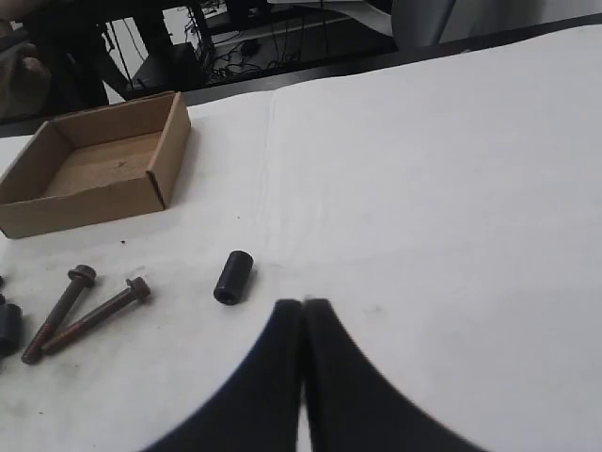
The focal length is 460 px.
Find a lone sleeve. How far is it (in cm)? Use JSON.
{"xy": [232, 277], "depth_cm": 30.8}
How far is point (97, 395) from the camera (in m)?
0.275
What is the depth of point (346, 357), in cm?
8.8
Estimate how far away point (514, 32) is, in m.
0.533
